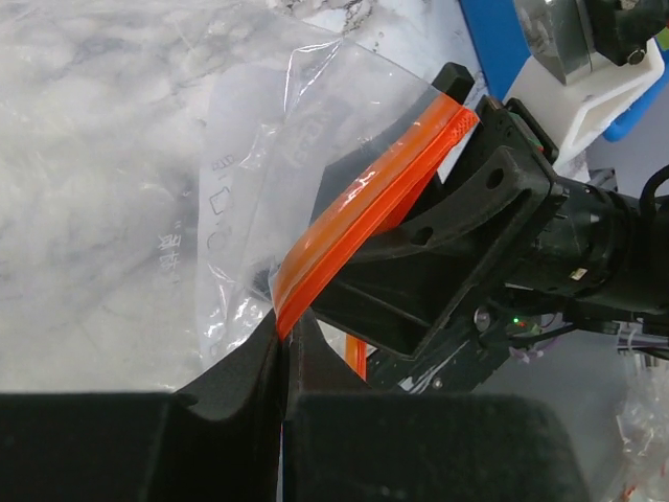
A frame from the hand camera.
1. Is the spot at (395, 348) or the spot at (91, 347) the nearer one?
A) the spot at (395, 348)
B) the spot at (91, 347)
A
2. depth from camera for the spot at (485, 109)
A) 16.9 inches
B) 8.3 inches
B
3. What's the range from the camera to the spot at (582, 107)?
A) 6.8 inches
B) 3.3 inches
C) 13.9 inches
D) 28.4 inches
A
4. What distance is the spot at (599, 122) from the camera at?
A) 4.3 inches
B) 7.0 inches
B
5. how far the spot at (133, 204) from the spot at (582, 107)
A) 7.2 inches
B) 10.1 inches
B
6. Can you see whether the spot at (267, 108) or the spot at (133, 204) is farther from the camera?
A) the spot at (133, 204)
B) the spot at (267, 108)
B
